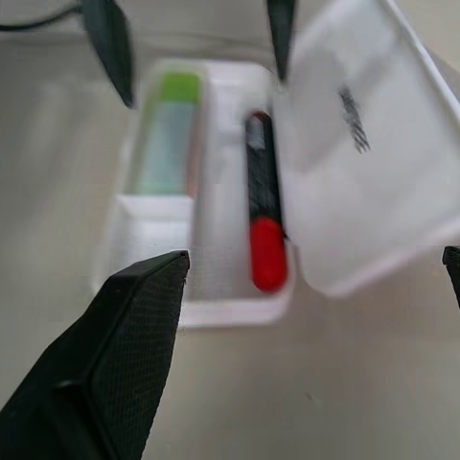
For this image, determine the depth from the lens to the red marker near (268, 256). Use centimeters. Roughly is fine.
20
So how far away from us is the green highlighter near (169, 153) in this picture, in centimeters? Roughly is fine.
24
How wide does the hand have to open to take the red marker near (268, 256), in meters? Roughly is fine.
0.02
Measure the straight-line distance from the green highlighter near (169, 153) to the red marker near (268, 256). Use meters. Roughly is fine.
0.10
